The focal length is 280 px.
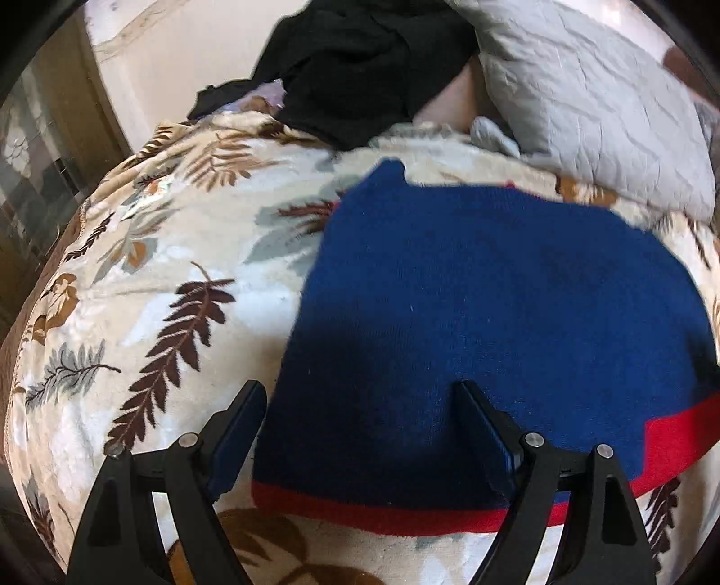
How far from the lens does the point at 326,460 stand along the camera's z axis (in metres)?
0.101

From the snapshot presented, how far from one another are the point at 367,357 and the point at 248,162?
335 millimetres

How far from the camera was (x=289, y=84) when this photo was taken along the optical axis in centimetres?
34.9

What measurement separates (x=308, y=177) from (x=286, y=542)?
324 millimetres

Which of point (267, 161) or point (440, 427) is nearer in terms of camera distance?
point (440, 427)

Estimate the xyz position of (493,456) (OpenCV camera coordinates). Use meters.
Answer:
(0.043, 0.047, 0.072)

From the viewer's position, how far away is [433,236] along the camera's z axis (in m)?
0.166

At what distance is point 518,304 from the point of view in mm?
138

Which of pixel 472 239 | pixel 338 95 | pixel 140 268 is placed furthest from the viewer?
pixel 338 95

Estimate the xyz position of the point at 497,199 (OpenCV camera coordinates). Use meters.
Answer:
(0.117, -0.094, 0.200)

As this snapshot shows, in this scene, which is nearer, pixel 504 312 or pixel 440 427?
pixel 440 427

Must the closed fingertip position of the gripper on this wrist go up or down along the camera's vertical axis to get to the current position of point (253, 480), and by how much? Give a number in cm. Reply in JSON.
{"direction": "down", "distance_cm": 3.8}

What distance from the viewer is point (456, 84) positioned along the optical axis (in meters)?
0.304

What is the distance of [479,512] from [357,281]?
0.427 feet

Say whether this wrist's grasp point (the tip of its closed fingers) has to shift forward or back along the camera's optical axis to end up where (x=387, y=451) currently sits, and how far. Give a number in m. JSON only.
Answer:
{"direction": "back", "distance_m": 0.028}

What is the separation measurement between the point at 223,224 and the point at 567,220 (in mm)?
324

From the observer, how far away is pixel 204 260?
0.704 ft

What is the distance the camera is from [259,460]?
0.100 m

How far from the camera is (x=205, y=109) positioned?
479mm

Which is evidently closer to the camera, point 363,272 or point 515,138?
point 363,272

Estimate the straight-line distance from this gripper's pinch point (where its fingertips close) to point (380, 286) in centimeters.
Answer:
5.1

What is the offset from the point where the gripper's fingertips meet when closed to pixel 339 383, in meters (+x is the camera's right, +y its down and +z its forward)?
(-0.008, -0.002, -0.011)

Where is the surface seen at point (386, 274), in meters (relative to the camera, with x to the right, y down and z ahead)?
(0.015, -0.019, 0.150)

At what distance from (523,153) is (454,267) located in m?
0.239

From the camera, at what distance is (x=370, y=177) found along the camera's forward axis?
21.0 cm

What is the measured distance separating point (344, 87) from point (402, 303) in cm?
34.5

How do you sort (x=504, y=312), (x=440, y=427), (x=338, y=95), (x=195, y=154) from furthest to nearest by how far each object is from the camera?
(x=195, y=154), (x=338, y=95), (x=504, y=312), (x=440, y=427)
